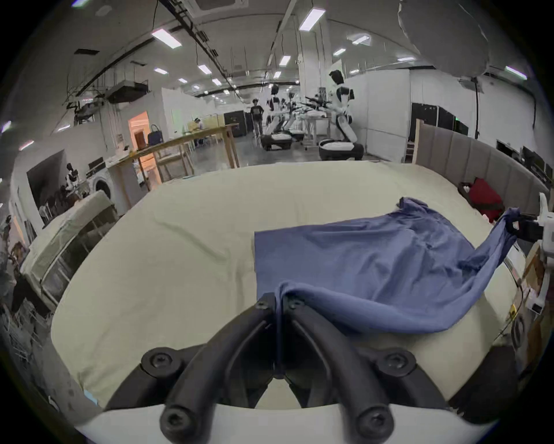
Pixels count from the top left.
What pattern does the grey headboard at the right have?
The grey headboard has vertical lines dividing it into upright panels.
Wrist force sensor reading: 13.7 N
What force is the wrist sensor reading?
The wrist force sensor reads 13.7 N.
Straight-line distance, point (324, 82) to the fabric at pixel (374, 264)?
6.27 m.
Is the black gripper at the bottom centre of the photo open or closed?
The gripper looks closed, with its tips together on the cloth.
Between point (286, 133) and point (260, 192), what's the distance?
3.46 m.
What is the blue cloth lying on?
The blue cloth is lying on a large cream-coloured padded surface that looks like a bed.
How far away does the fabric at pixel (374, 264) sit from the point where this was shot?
0.29 m.
